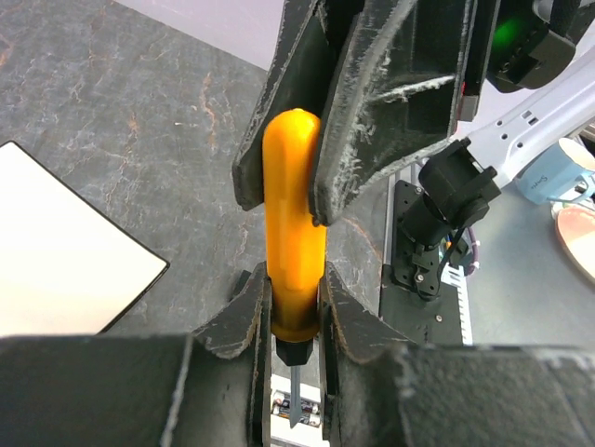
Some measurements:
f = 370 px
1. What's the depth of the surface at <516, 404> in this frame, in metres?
0.03 meters
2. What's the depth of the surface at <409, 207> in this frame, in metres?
0.55 meters
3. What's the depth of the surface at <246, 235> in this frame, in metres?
0.43 meters
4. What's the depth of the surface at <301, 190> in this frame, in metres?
0.10 meters
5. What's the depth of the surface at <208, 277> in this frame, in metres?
0.38 meters
